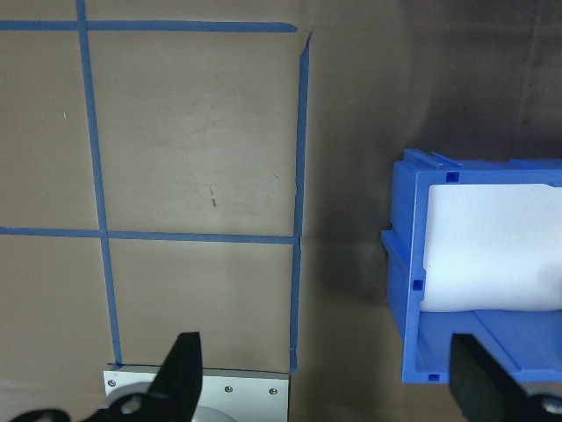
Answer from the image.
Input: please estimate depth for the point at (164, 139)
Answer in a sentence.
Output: The camera's distance to the point at (164, 139) comes out to 470mm.
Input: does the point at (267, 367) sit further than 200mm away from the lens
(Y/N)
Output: Y.
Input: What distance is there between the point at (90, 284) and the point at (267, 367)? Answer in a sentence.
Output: The estimated distance from the point at (267, 367) to the point at (90, 284) is 258mm.
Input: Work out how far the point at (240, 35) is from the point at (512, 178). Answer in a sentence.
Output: The vector from the point at (240, 35) to the point at (512, 178) has a length of 302mm.
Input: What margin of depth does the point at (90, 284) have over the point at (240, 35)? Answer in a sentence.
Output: The extra depth of the point at (90, 284) over the point at (240, 35) is 95mm.
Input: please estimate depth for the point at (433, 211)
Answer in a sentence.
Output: In camera coordinates, the point at (433, 211) has a depth of 451mm.
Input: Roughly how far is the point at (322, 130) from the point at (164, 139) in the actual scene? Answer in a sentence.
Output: Measured point to point, the point at (322, 130) and the point at (164, 139) are 182mm apart.
